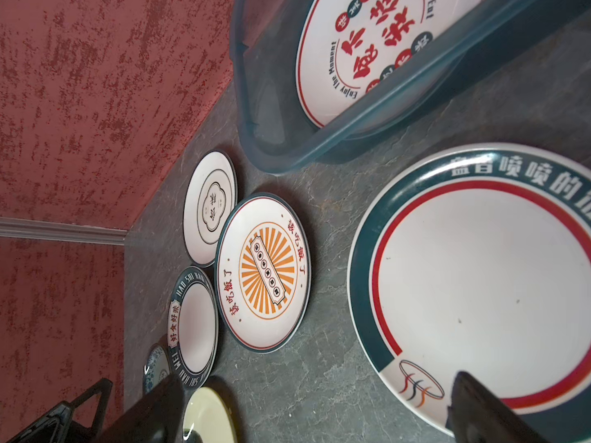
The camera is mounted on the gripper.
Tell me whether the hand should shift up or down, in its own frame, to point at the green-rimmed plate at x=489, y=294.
down
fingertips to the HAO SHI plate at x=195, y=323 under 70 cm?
yes
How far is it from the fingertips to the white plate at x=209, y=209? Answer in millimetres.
about 424 mm
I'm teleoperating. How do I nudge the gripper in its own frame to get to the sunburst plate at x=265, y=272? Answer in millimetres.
left by 56 mm; down by 108 mm; forward by 228 mm
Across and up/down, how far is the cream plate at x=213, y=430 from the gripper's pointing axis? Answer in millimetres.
left by 139 mm; down by 326 mm
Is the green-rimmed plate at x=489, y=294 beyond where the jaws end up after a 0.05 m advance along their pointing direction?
yes
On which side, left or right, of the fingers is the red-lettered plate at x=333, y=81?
right
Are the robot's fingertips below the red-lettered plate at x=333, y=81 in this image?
yes
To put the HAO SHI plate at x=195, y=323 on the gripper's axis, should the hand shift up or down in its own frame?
down
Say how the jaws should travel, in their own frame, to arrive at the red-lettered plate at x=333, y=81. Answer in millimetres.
right by 26 mm; up by 92 mm; forward by 267 mm
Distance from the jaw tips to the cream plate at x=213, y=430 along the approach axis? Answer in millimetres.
about 174 mm
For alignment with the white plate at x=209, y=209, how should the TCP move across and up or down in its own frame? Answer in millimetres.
left by 171 mm; down by 88 mm
